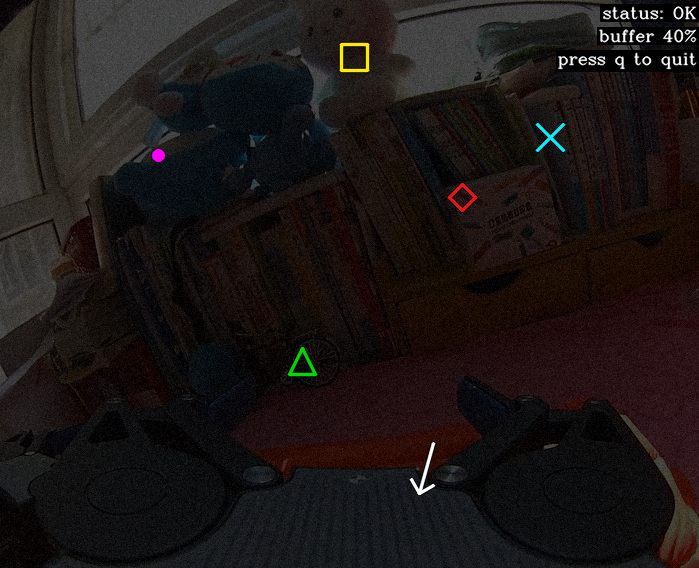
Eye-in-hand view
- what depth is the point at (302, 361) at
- about 41.9cm
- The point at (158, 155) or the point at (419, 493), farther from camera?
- the point at (158, 155)
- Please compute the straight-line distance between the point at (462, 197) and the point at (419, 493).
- about 31.3cm
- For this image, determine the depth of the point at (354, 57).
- about 34.8cm
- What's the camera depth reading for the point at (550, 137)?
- about 30.7cm
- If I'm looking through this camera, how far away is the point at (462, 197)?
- about 31.3cm
